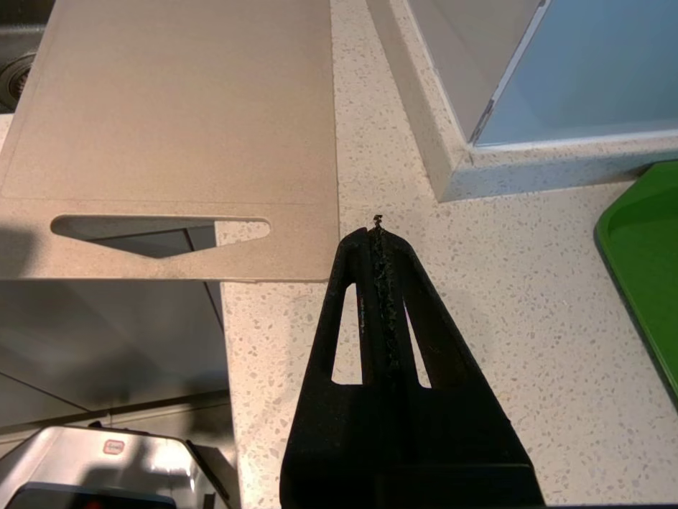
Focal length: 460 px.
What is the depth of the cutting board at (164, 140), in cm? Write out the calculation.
Physical size ≈ 25.0 cm
Opposite edges: (6, 140), (334, 140)
Apparent size = 334 - 6 = 328 px
Distance from the camera = focal length * physical size / apparent size = 460 * 25.0 / 328 = 35.1 cm
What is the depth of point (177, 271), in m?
0.310
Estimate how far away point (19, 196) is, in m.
0.324
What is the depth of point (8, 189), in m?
0.326
